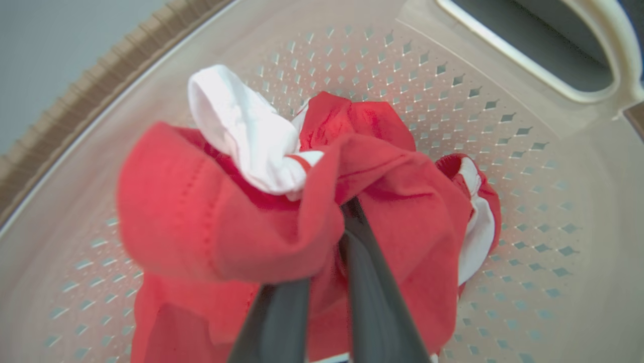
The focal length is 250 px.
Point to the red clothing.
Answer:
(226, 222)

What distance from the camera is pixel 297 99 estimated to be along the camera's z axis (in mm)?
181
